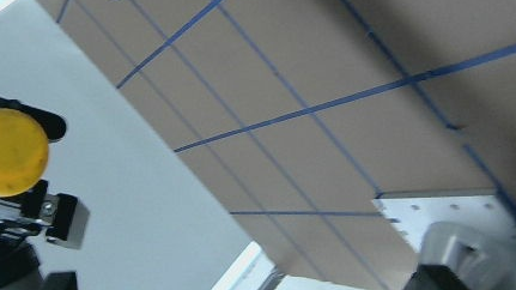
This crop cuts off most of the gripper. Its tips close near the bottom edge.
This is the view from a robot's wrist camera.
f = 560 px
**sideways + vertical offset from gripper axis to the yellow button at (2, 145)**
left 9.8 cm, up 2.1 cm

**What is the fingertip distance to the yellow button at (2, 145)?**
12.8 cm

